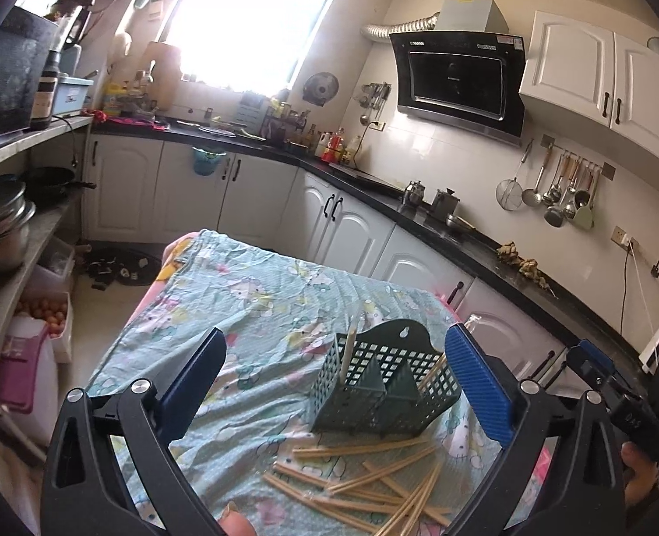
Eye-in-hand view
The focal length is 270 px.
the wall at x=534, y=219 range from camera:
102.3 cm
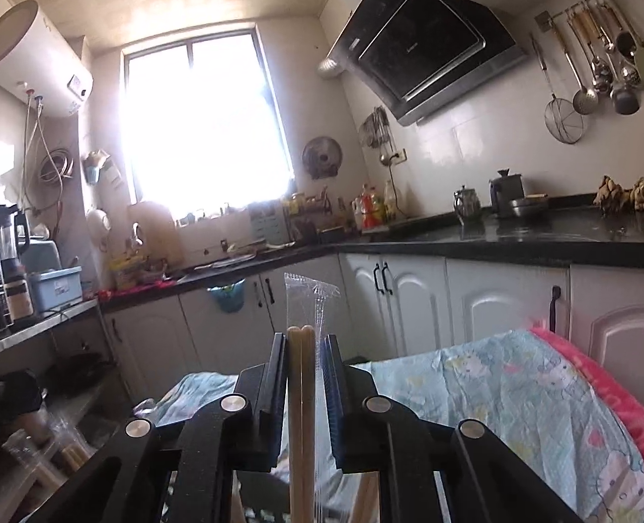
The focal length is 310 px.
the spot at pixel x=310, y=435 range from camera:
10.0 cm
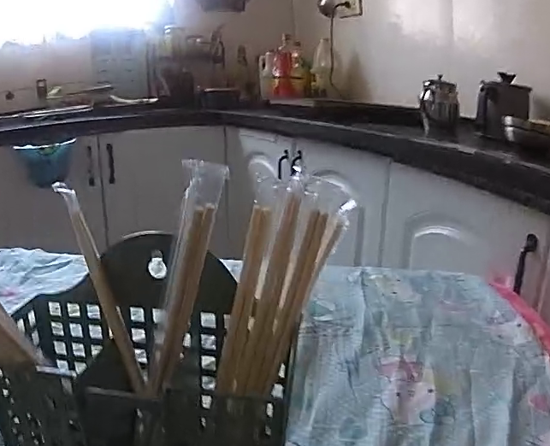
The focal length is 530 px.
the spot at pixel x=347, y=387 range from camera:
44.1 cm
